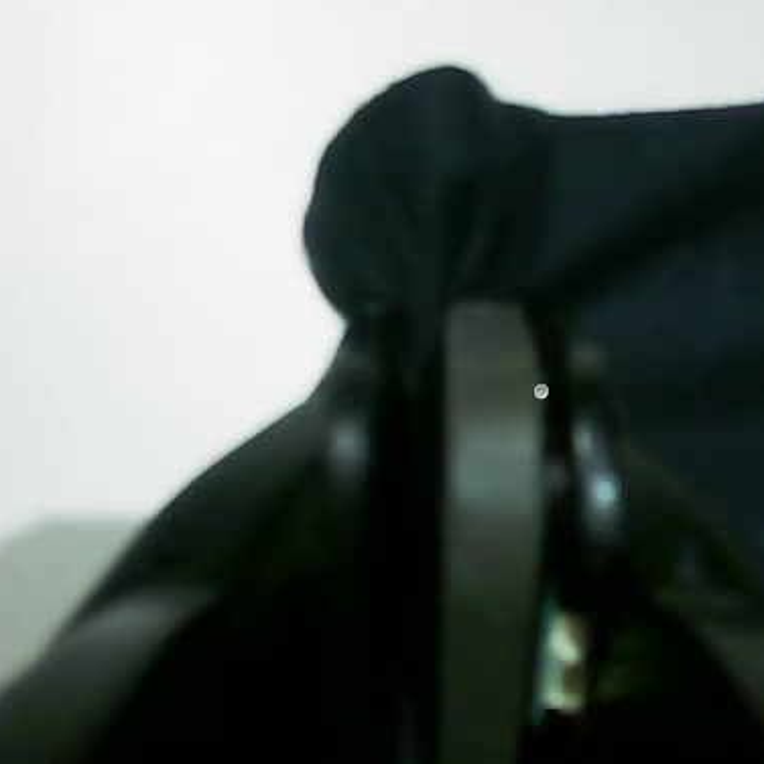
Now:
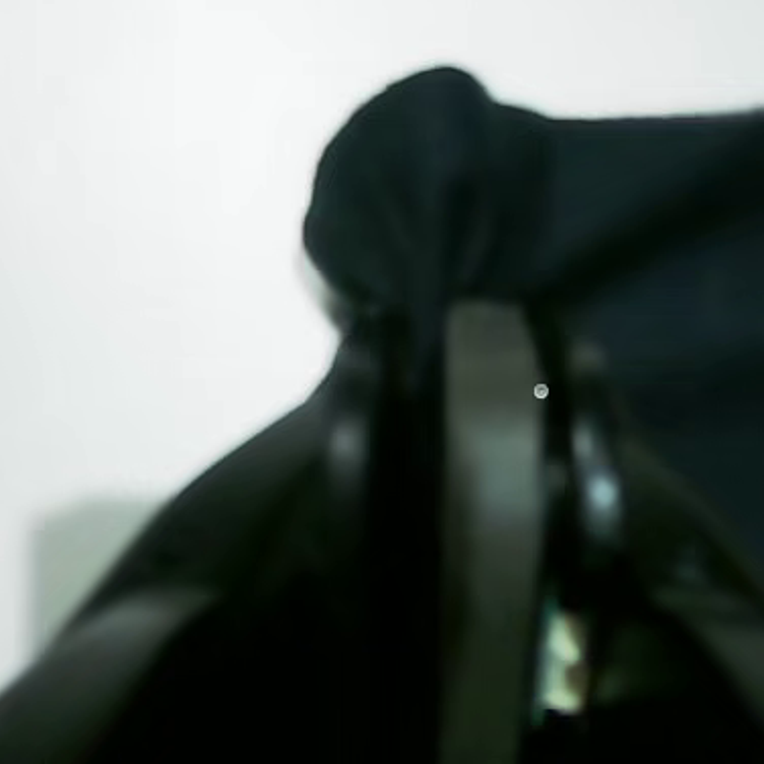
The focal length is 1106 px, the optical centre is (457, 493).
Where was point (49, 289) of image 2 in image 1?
out of view
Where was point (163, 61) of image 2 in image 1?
out of view
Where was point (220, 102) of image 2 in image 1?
out of view
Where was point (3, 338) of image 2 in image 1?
out of view
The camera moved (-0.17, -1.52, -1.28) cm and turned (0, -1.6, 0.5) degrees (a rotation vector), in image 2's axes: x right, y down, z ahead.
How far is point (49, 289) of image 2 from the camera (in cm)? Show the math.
Same point in image 1: out of view, so can't triangulate
Depth by eye ≈ 13.4 cm
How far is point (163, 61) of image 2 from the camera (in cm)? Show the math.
Same point in image 1: out of view, so can't triangulate
Depth by eye ≈ 13.6 cm
